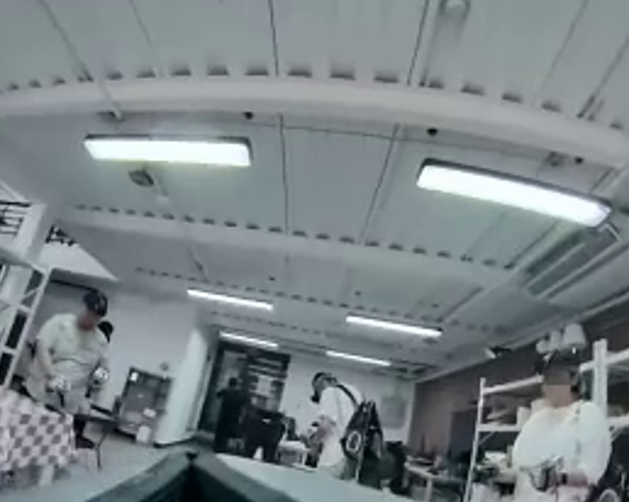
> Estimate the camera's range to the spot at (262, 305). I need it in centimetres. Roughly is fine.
534
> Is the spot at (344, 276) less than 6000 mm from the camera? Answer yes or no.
yes
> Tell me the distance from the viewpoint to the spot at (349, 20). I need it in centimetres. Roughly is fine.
177
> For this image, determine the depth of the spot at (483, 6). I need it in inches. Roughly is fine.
63
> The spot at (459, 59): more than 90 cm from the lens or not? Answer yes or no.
yes
